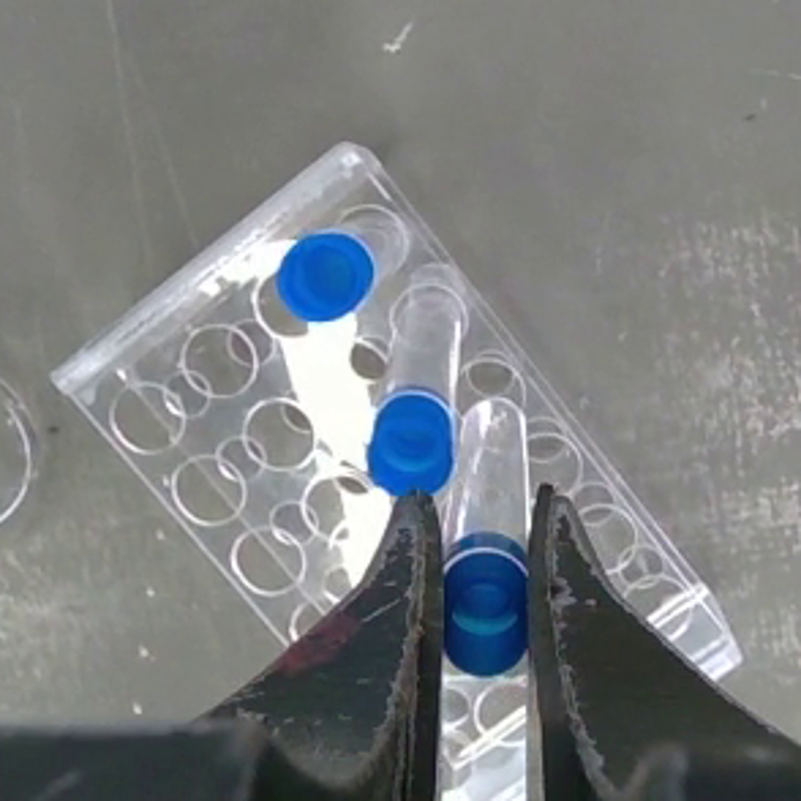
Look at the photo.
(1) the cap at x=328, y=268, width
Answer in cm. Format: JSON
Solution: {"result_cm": 1.4}
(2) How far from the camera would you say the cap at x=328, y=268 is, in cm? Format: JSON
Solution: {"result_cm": 15.5}
